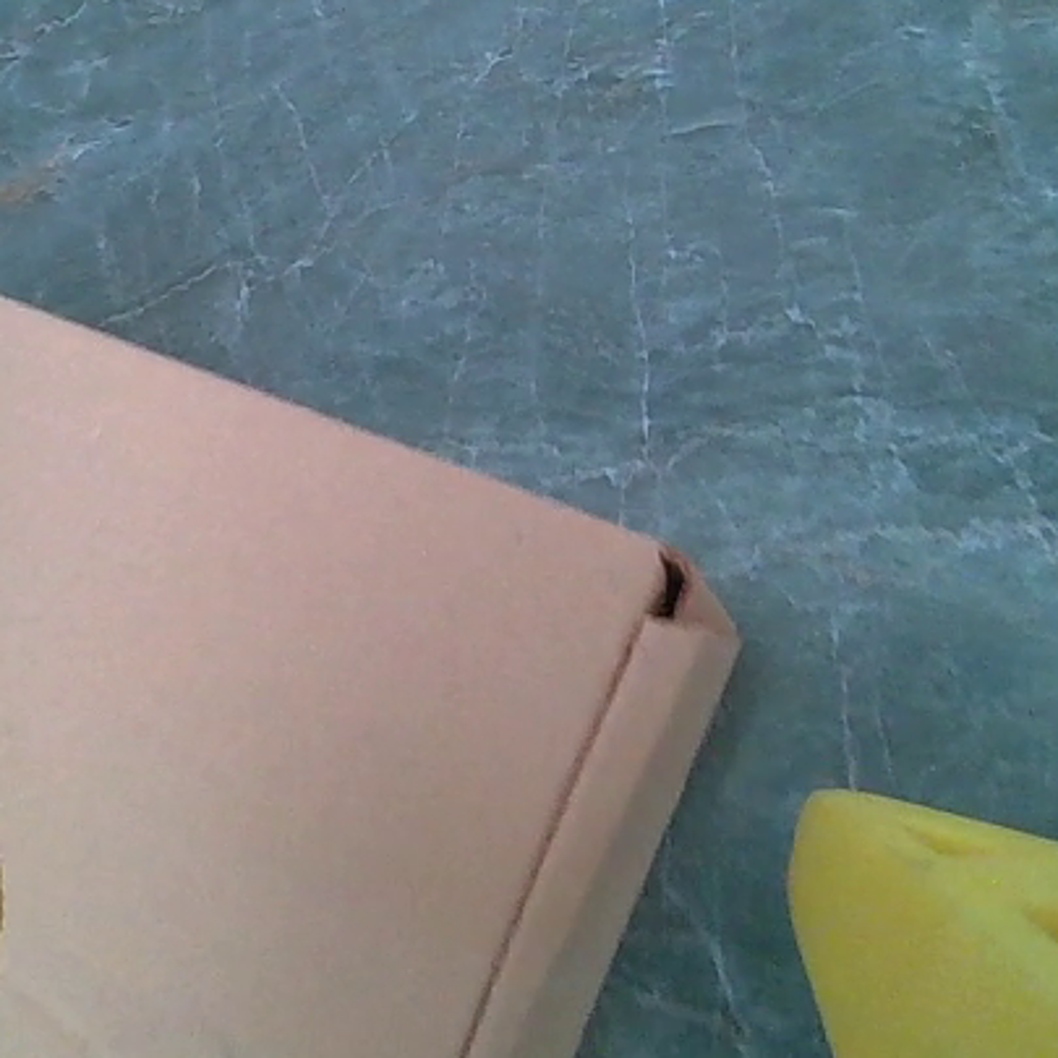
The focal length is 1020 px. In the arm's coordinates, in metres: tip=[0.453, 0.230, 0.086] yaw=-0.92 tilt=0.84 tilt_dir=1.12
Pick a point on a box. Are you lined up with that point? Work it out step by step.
Box: pixel (320, 717)
Spot straight below the gripper: (490, 825)
Gap right in the picture ≈ -0.021 m
Gap up in the picture ≈ 0.012 m
Picture right, in the arm's axes = (cos(yaw), sin(yaw)) = (cos(-0.92), sin(-0.92)) = (0.606, -0.796)
Picture up, in the arm's axes = (-sin(yaw), cos(yaw)) = (0.796, 0.606)
Move = gap right × picture right + gap up × picture up = -0.021 × (0.606, -0.796) + 0.012 × (0.796, 0.606) = (-0.003, 0.024) m
Target = tip + move = (0.453, 0.230) + (-0.003, 0.024) = (0.450, 0.254) m
Distance to move = √((-0.003)² + 0.024²) = 0.024 m
Lined up (within 0.02 m)? 0.024 ≥ 0.02, so no
